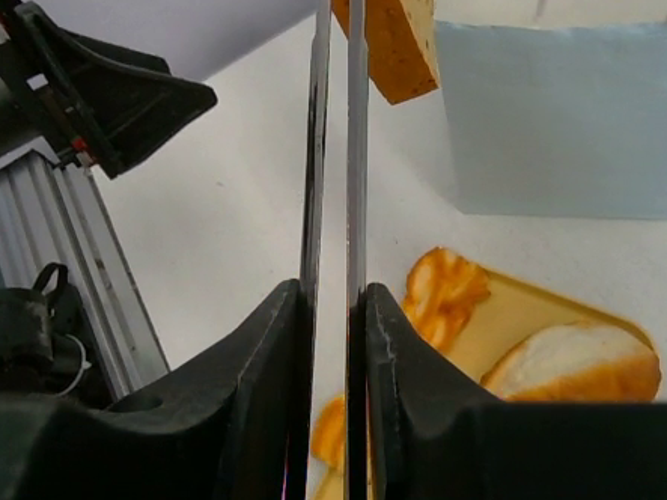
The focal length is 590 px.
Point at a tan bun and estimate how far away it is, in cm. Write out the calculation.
Location: (580, 362)
Edge pixels: (499, 362), (658, 362)
Size in the image = 658 - 499 = 159 px
Real size ~ 12.0 cm
Distance = focal length * real size / size in the image = 590 * 12.0 / 159 = 44.5 cm
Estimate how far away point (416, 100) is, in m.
0.68
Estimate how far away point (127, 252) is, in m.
0.68
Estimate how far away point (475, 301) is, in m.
0.54
